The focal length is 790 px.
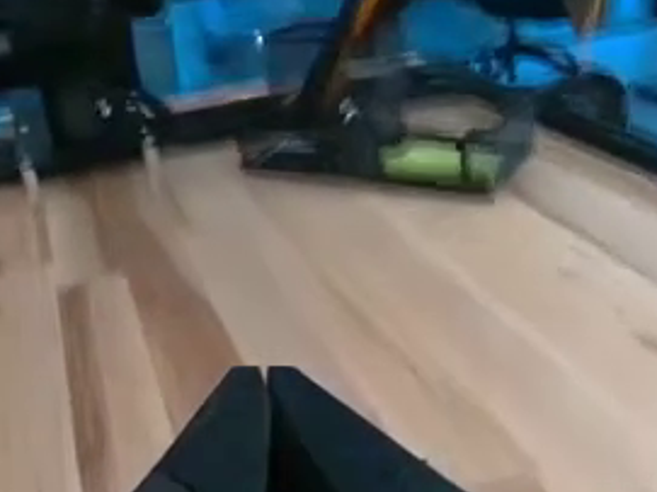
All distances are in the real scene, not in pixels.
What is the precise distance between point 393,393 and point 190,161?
1.207ft

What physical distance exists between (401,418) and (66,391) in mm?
159

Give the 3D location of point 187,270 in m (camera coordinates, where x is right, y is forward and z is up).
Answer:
(-0.088, 0.482, -0.015)

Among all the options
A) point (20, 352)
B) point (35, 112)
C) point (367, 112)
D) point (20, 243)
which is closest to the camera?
point (20, 352)

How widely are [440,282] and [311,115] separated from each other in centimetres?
22.4

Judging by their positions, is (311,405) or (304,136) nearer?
(311,405)

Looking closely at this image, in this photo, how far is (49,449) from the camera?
329 mm

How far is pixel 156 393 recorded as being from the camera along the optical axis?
36.5 cm

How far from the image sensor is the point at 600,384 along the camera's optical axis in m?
0.361

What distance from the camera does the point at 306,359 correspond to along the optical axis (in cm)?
38.7

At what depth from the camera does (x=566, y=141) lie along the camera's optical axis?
25.37 inches

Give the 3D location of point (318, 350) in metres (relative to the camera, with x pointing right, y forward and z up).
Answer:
(-0.006, 0.395, -0.052)

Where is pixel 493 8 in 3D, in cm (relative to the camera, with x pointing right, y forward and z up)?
(63.0, 327.8, 93.7)

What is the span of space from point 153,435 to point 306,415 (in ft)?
0.881

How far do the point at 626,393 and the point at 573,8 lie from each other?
10.336 ft

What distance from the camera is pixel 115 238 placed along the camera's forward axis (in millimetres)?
530

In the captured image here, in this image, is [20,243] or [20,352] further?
[20,243]

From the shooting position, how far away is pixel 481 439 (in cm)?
33.0

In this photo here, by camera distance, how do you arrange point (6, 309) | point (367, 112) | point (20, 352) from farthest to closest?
point (367, 112)
point (6, 309)
point (20, 352)

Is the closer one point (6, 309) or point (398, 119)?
point (6, 309)

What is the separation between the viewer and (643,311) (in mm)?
414

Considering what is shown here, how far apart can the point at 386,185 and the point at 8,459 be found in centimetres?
34.5

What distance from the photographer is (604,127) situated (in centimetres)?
63.6
